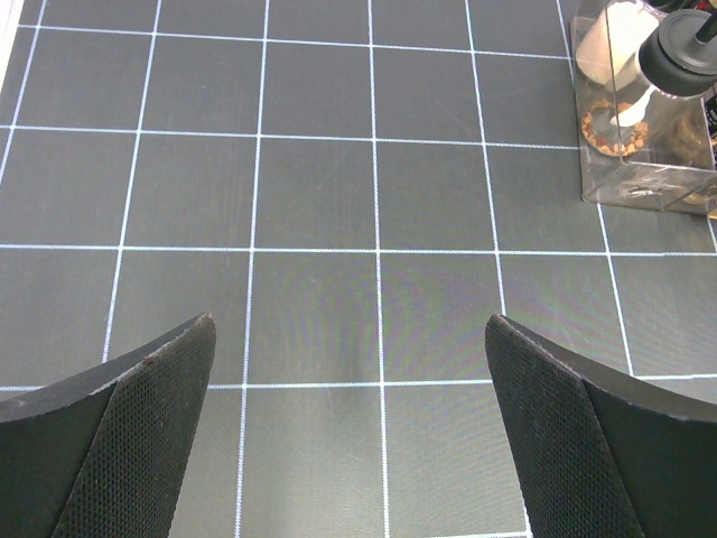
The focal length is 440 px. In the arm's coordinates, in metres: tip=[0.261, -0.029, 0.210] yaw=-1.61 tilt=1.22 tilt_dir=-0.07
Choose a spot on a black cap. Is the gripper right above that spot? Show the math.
Black cap: pixel (678, 62)
Where the gripper would land: (330, 382)
Error right in the picture ~ 0.248 m
Error up in the picture ~ 0.218 m
Picture right, in the arm's axes = (cos(yaw), sin(yaw)) = (cos(-1.61), sin(-1.61)) = (-0.039, -0.999)
Picture up, in the arm's axes = (-sin(yaw), cos(yaw)) = (0.999, -0.039)
Move = error right * picture right + error up * picture up = 0.248 * (-0.039, -0.999) + 0.218 * (0.999, -0.039) = (0.208, -0.256) m
Goal = tip + move = (0.261, -0.029) + (0.208, -0.256) = (0.469, -0.285) m
Length of the move = sqrt(0.208**2 + (-0.256)**2) = 0.330 m
Lined up (within 0.02 m)? 0.330 >= 0.02, so no
